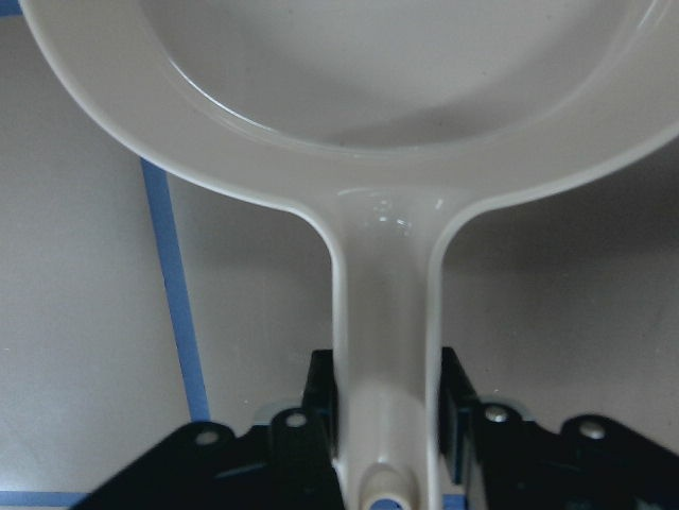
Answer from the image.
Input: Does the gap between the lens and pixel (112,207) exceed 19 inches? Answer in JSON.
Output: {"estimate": false}
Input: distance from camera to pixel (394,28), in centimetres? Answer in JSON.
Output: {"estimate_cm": 17.8}
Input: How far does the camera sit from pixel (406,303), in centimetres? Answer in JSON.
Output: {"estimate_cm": 14.3}
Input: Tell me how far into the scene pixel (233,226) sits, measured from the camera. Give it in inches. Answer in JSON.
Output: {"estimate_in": 8.2}
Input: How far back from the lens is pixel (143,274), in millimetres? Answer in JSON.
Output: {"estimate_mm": 217}
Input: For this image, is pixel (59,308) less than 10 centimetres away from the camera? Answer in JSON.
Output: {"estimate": false}
